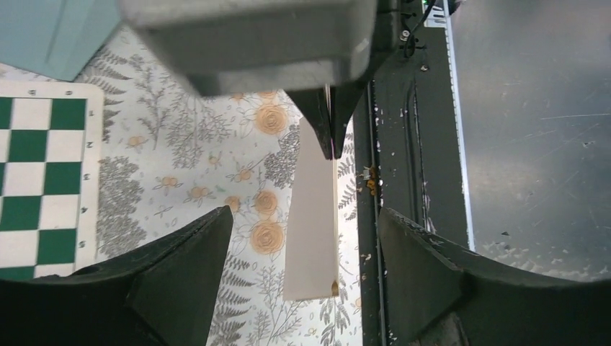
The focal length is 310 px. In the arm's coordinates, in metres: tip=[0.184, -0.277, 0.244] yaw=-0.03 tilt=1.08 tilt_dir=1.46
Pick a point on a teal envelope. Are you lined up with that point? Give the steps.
Teal envelope: pixel (56, 32)
Where the gripper would land, going straight down: (273, 230)
Offset right in the image ≈ -0.264 m
Offset up in the image ≈ 0.227 m
Image right, in the arm's axes = (cos(yaw), sin(yaw)) = (cos(-0.03), sin(-0.03)) = (1.000, -0.030)
Image up, in the arm's axes = (-sin(yaw), cos(yaw)) = (0.030, 1.000)
Move = offset right × image right + offset up × image up = -0.264 × (1.000, -0.030) + 0.227 × (0.030, 1.000) = (-0.257, 0.235) m
New position = tip + move = (0.184, -0.277) + (-0.257, 0.235) = (-0.073, -0.042) m
Distance to move = √((-0.257)² + 0.235²) = 0.348 m
Lined up (within 0.02 m)? 0.348 ≥ 0.02, so no
